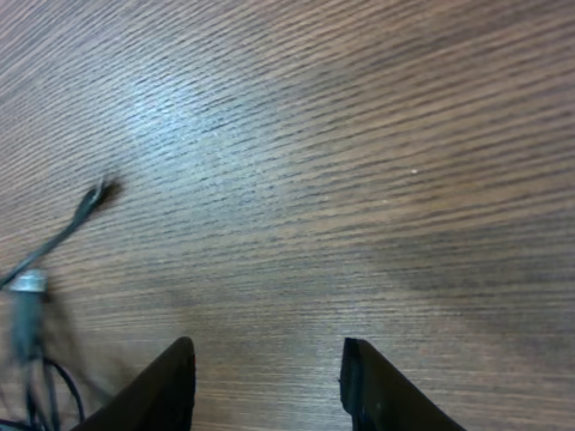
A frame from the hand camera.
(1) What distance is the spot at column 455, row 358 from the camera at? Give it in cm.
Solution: About 13.2 cm.
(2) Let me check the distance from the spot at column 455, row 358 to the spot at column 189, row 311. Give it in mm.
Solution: About 110 mm.
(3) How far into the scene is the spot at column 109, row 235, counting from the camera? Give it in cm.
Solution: About 18.0 cm.
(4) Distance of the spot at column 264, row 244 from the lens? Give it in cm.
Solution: About 14.8 cm.
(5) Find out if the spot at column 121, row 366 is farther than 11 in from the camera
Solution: No.
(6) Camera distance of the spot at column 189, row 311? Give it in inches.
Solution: About 6.9 in.
